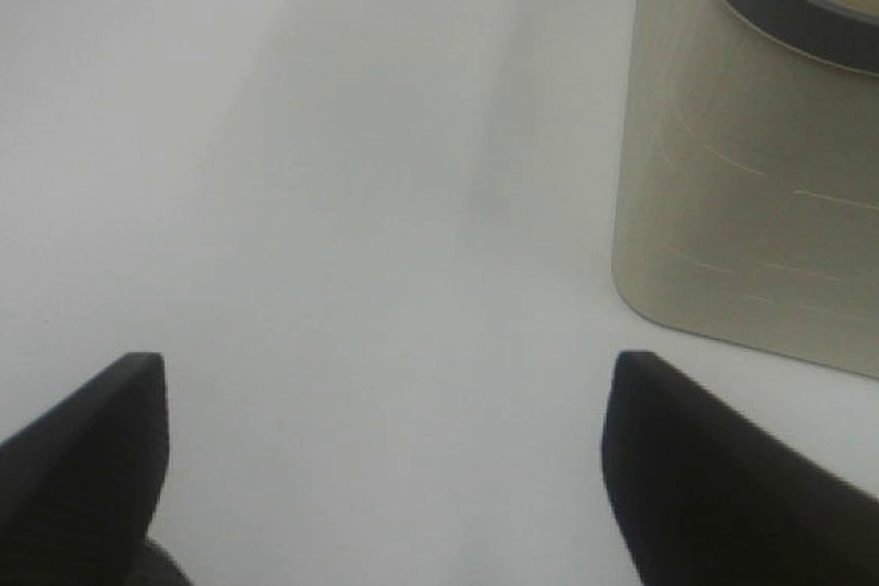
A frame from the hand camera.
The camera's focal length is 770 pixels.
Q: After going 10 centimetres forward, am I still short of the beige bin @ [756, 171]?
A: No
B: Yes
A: B
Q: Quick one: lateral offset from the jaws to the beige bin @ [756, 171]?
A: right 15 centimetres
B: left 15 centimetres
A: A
